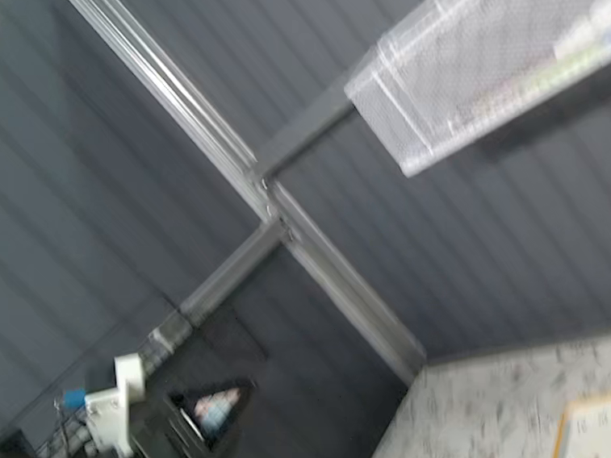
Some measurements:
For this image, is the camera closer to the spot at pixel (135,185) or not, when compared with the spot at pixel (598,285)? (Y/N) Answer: N
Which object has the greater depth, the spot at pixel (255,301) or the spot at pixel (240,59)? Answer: the spot at pixel (255,301)
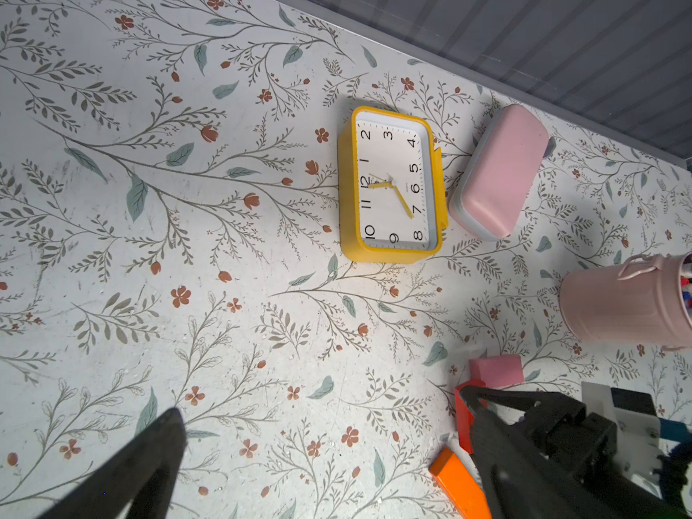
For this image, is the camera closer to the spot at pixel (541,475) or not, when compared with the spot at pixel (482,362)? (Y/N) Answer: Y
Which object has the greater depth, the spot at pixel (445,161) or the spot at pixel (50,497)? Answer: the spot at pixel (445,161)
